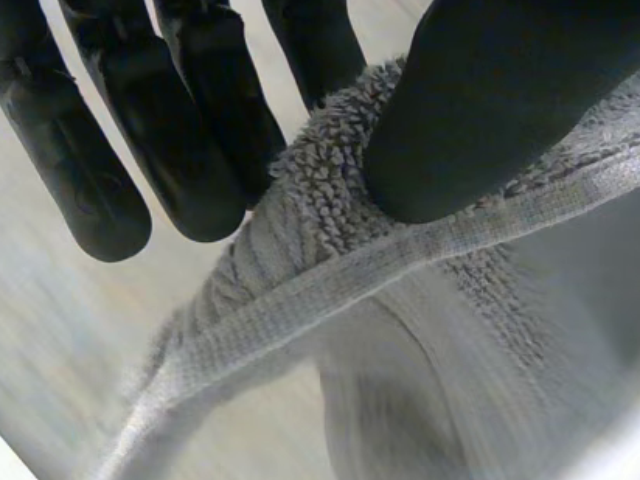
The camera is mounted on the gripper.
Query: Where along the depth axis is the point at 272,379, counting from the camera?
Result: The distance between the lens and the point at 272,379 is 22.1 inches.
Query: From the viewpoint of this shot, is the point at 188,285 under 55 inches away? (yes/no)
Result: yes
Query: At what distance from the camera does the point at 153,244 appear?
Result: Seen from the camera, the point at 153,244 lies at a depth of 22.5 inches.
